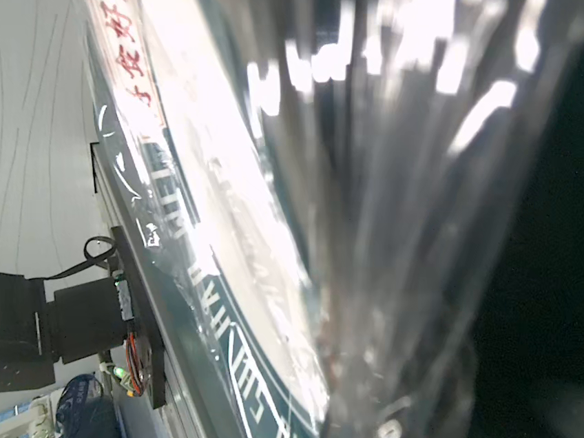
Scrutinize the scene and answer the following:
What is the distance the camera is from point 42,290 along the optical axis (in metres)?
0.458

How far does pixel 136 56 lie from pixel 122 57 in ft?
0.051

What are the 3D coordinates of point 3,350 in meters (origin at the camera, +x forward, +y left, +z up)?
(0.412, 0.221, -0.092)

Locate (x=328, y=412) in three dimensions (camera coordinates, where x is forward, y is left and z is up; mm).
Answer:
(80, -7, -29)

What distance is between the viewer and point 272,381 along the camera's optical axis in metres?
0.161

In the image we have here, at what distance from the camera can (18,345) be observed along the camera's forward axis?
420 mm

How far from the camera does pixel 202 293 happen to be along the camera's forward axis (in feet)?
0.642

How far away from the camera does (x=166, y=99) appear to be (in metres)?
0.159

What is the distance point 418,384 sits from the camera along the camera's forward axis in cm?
8.2

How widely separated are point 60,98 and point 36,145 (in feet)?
0.226

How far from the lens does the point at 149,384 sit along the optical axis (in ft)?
1.447

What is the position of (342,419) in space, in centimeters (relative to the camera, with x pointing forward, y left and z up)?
(7.8, -0.9, -2.9)

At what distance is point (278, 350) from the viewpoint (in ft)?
0.502

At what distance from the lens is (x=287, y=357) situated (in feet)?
0.487
